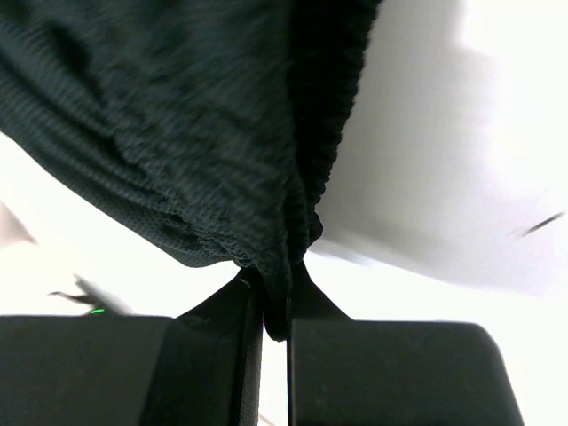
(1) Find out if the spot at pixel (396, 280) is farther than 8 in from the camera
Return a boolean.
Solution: false
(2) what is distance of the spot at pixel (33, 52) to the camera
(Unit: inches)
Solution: 5.2 in
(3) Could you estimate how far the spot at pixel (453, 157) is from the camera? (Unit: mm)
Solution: 94 mm
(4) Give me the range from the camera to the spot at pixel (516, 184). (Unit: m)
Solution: 0.088 m
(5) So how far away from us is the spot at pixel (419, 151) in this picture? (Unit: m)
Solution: 0.098 m
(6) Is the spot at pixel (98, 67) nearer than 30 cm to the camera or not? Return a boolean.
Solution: true
